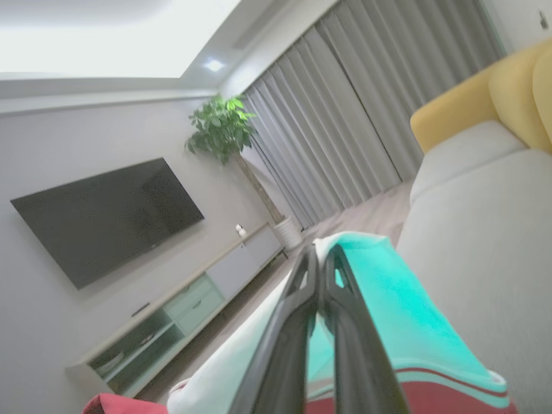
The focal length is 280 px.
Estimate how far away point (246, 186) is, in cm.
375.6
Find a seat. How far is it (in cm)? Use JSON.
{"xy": [537, 252], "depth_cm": 54.5}
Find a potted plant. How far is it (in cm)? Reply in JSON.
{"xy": [221, 126], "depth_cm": 323.4}
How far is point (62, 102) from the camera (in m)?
2.29
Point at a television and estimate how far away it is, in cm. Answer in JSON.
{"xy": [106, 218], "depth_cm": 220.2}
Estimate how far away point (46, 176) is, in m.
2.04
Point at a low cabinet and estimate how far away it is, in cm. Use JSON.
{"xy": [180, 316], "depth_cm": 212.5}
